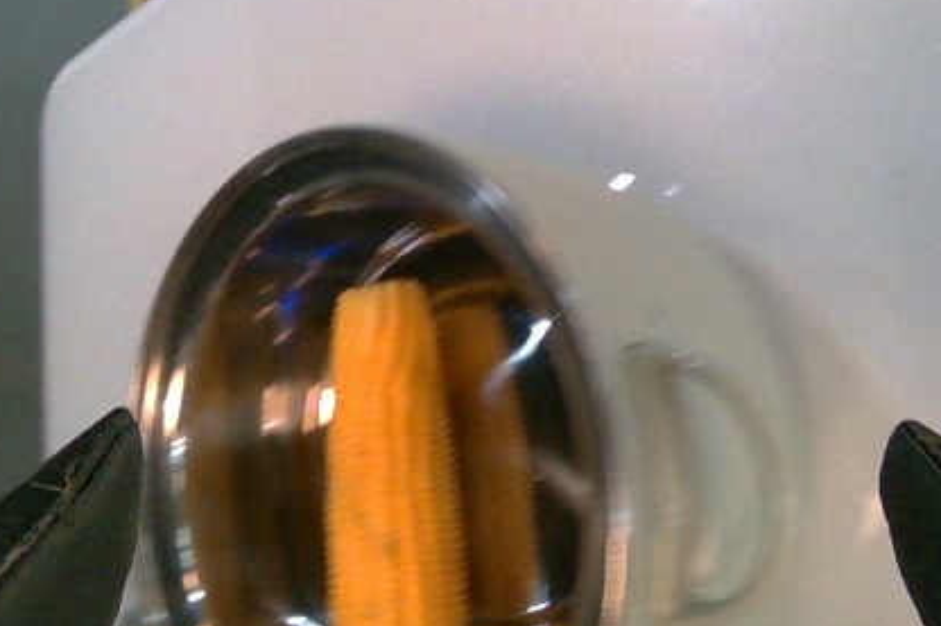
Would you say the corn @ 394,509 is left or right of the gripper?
left

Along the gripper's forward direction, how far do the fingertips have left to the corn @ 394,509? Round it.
About 15 cm, forward only.

